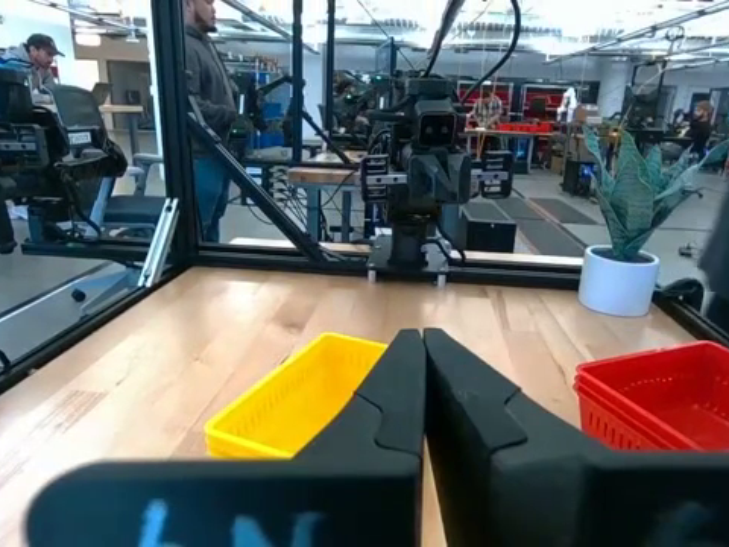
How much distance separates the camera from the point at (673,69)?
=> 167.5 in
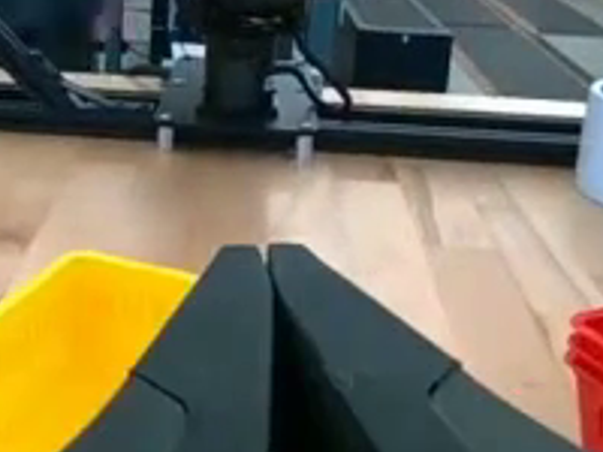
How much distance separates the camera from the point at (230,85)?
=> 29.6 in
